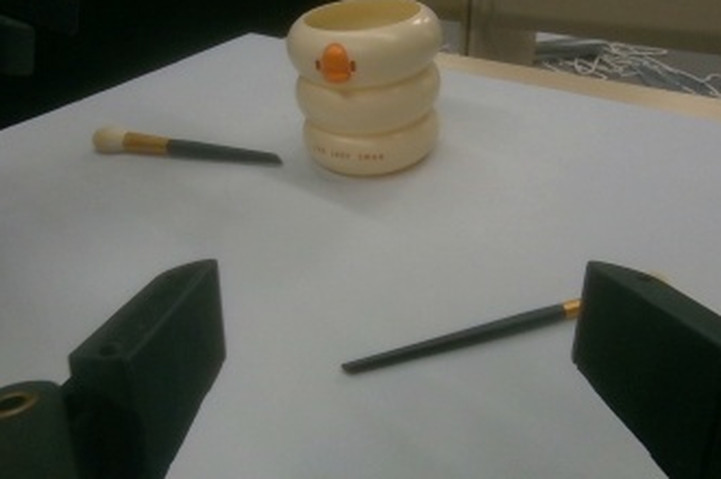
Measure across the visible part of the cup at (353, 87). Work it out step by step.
Actual size ≈ 9.5 cm
Edges: (297, 87), (438, 87)
Size in the image = 438 - 297 = 141 px
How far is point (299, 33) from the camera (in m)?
0.298
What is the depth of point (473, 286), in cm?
25.0
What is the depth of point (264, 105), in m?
0.454
